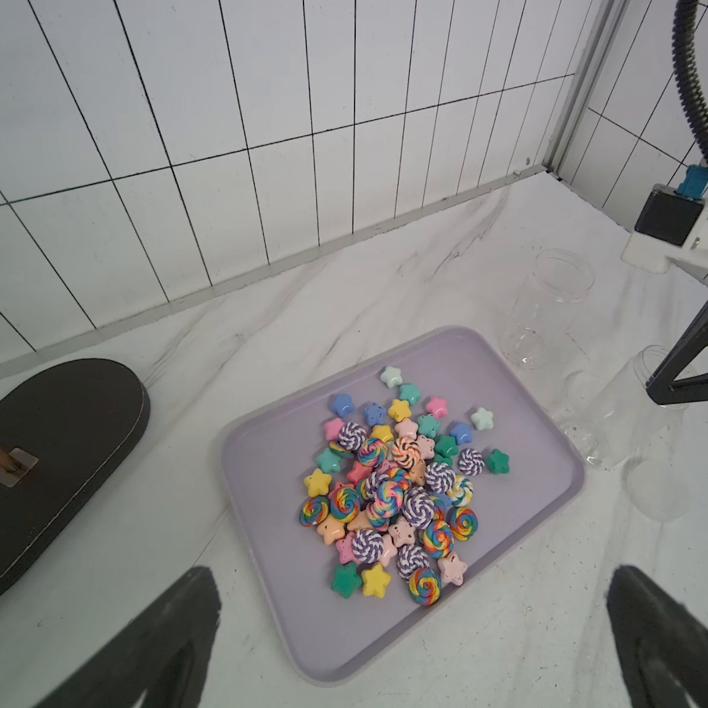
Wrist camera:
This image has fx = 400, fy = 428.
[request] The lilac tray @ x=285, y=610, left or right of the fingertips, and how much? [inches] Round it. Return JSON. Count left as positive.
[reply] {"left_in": 4}
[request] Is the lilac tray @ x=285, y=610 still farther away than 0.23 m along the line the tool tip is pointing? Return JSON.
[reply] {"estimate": false}
